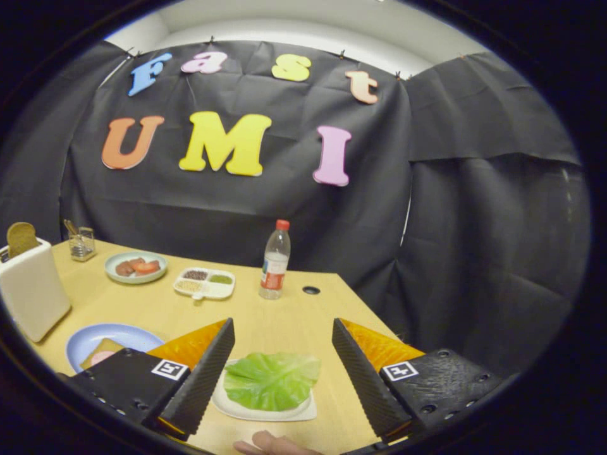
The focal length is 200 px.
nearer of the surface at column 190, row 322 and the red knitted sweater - Not in this picture
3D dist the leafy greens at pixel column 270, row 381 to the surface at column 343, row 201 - 0.817 metres
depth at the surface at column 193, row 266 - 0.589 metres
